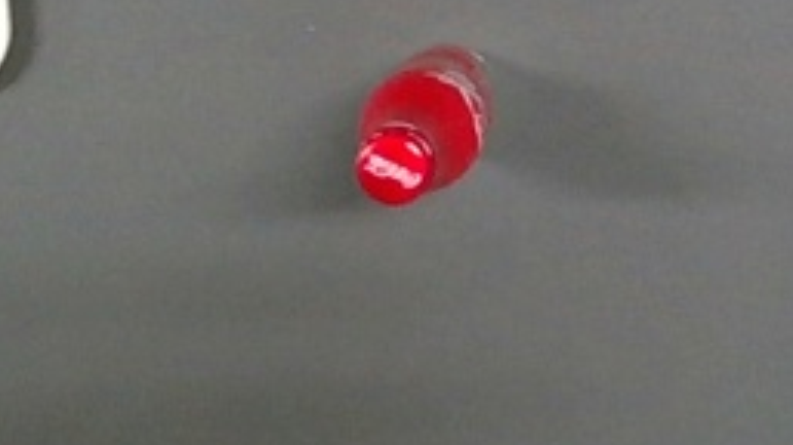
- the cap width, estimated: 3 centimetres
- the cap camera range: 43 centimetres
